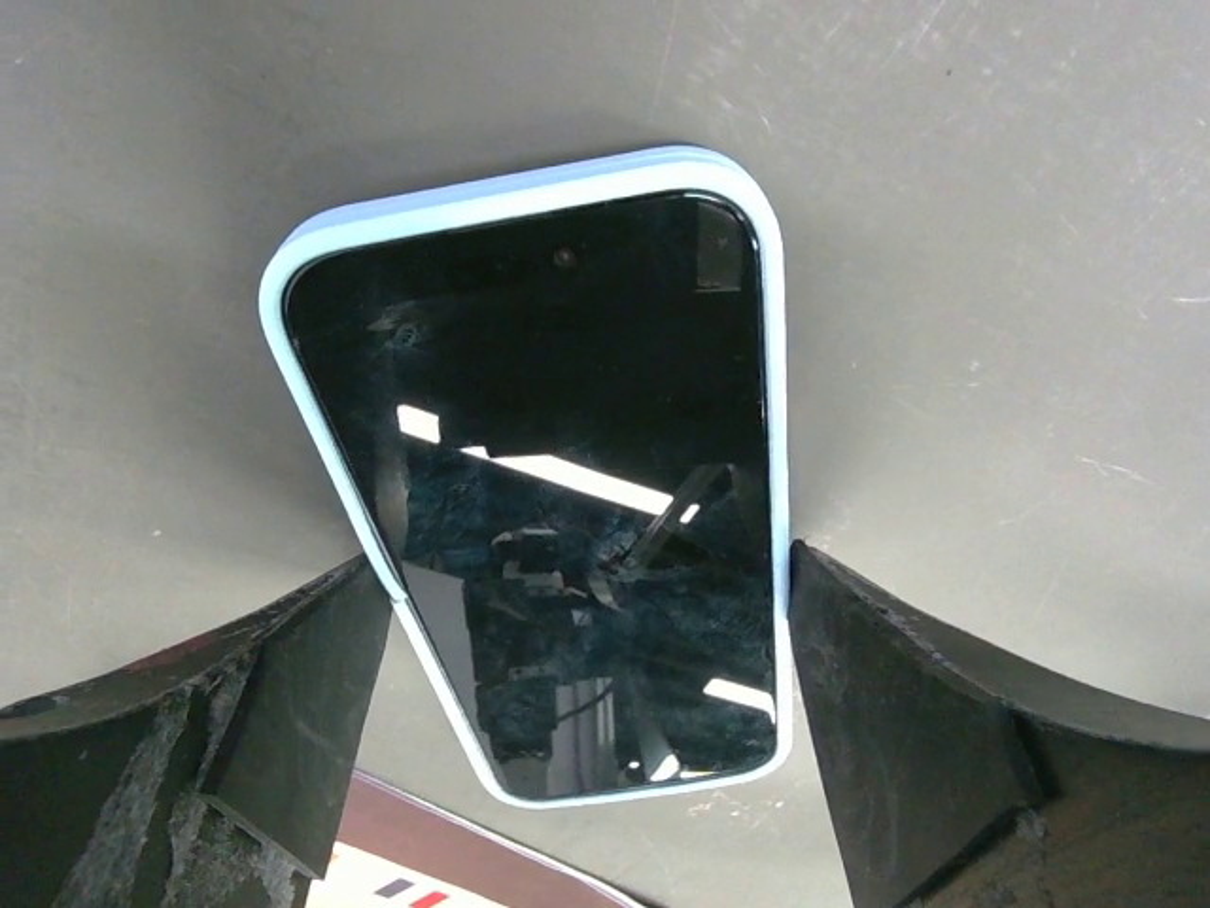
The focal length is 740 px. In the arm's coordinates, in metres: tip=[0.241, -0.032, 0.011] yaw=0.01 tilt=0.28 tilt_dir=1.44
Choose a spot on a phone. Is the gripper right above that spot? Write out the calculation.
Phone: pixel (532, 360)
Where the gripper would land: (586, 560)
Gap right in the picture ≈ -0.009 m
Gap up in the picture ≈ 0.048 m
Picture right, in the arm's axes = (cos(yaw), sin(yaw)) = (cos(0.01), sin(0.01)) = (1.000, 0.010)
Picture up, in the arm's axes = (-sin(yaw), cos(yaw)) = (-0.010, 1.000)
Move = gap right * picture right + gap up * picture up = -0.009 * (1.000, 0.010) + 0.048 * (-0.010, 1.000) = (-0.009, 0.048) m
Target = tip + move = (0.241, -0.032) + (-0.009, 0.048) = (0.232, 0.016) m
Length of the move = sqrt((-0.009)^2 + 0.048^2) = 0.049 m
Lined up (within 0.02 m)? 0.049 >= 0.02, so no
